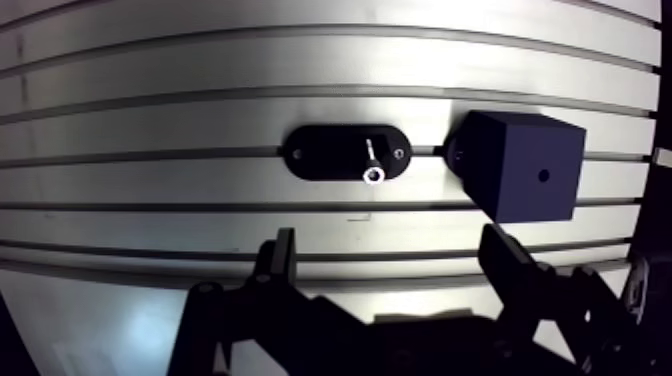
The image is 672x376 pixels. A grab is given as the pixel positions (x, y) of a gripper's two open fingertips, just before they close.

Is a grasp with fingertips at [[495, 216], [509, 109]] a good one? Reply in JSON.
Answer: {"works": true}

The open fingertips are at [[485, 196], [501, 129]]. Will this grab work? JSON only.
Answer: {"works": false, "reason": "too_narrow"}

